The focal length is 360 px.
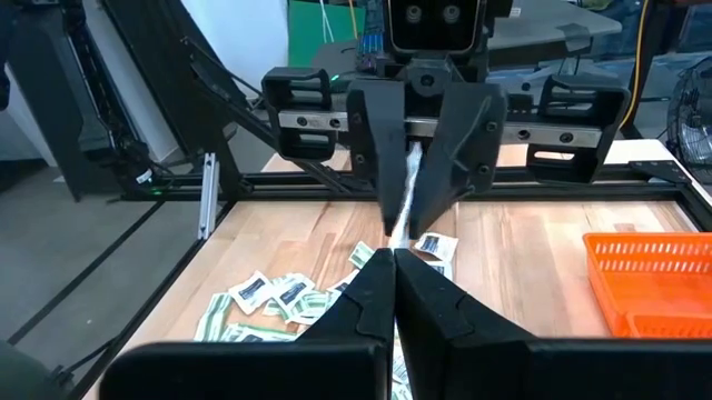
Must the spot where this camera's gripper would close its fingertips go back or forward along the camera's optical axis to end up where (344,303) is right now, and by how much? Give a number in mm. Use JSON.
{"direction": "back", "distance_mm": 39}

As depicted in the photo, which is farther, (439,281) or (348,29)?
(348,29)

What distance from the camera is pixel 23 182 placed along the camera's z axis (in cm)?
298.5

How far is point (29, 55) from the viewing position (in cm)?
211.0

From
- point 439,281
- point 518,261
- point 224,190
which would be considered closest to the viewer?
point 439,281

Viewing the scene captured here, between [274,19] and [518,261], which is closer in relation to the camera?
[518,261]

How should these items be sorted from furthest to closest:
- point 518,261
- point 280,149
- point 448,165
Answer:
point 518,261
point 280,149
point 448,165

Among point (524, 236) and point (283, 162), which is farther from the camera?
point (283, 162)

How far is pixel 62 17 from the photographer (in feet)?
1.758

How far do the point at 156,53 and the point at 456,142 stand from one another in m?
0.542

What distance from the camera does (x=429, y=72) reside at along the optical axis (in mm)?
188

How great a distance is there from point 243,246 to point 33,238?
2526 millimetres

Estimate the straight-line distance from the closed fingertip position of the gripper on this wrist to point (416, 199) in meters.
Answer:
0.038

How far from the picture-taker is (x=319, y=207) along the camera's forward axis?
64.5 cm

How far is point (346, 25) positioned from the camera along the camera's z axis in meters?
2.899

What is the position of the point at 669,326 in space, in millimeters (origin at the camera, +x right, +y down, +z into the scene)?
(279, 115, 323)

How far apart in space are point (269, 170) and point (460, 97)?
65.0cm

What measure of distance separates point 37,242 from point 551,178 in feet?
9.667

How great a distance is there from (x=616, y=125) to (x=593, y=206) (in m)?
0.425

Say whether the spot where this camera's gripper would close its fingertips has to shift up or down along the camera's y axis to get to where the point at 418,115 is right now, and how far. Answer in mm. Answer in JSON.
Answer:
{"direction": "up", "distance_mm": 64}

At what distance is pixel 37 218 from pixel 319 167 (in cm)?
285.7

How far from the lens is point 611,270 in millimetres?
429

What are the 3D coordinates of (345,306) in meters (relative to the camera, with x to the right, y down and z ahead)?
(-0.003, 0.020, 0.069)

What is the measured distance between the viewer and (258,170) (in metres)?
0.831

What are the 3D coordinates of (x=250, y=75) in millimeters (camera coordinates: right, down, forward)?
(-940, -1060, 3034)

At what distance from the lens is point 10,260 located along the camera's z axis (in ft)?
6.911

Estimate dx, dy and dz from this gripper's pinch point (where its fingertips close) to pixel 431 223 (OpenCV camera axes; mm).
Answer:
(17, -9, 33)
